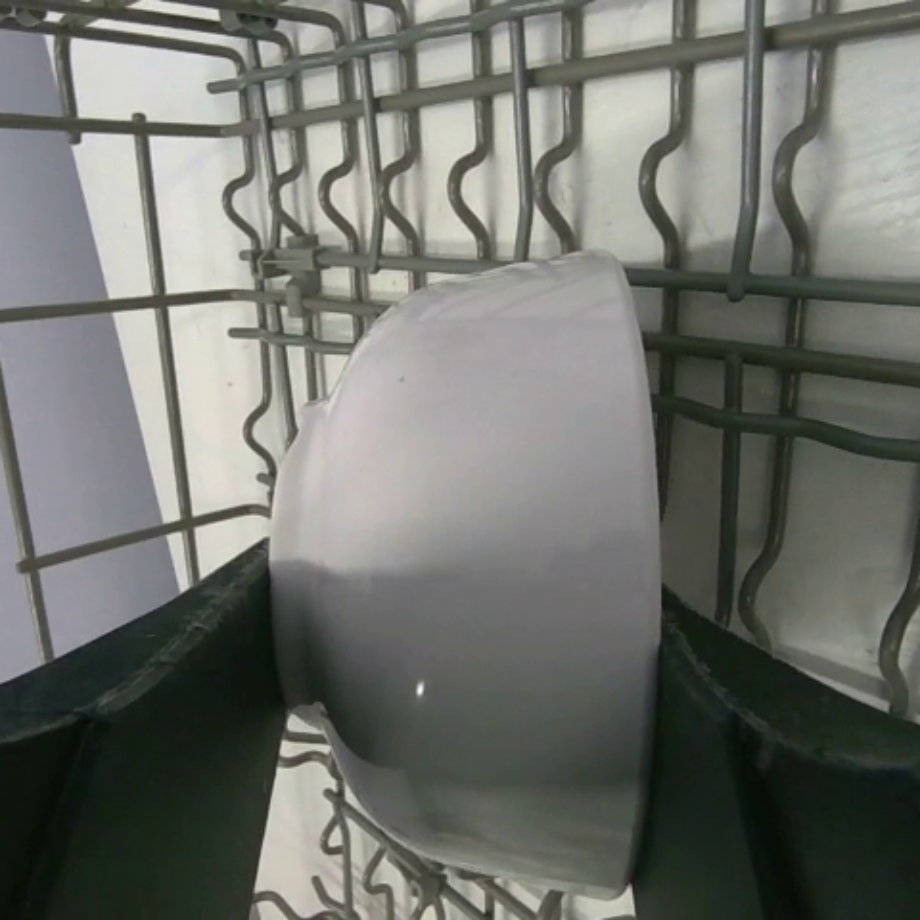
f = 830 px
What is the longest dimension of the plain white bowl located at <466, 545>? Round it. 9 cm.
Any idea how far the plain white bowl located at <466, 545> is from the dish rack located at <359, 144>? Round it. 18 cm.
the plain white bowl located at <466, 545> or the dish rack nearer to camera The plain white bowl.
